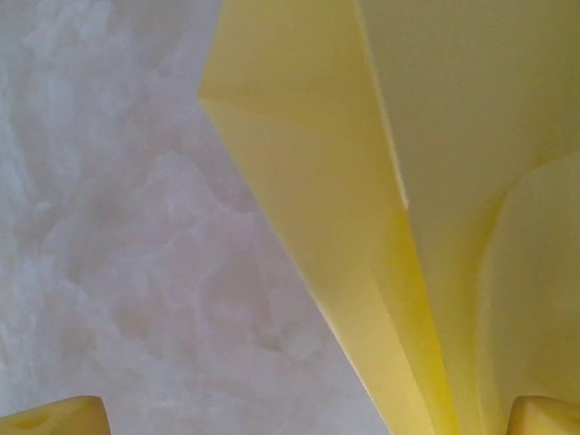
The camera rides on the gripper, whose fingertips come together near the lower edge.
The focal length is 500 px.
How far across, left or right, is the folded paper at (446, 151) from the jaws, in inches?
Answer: 1.2 in to the right
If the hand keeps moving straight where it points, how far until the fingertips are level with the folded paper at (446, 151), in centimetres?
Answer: about 3.9 cm
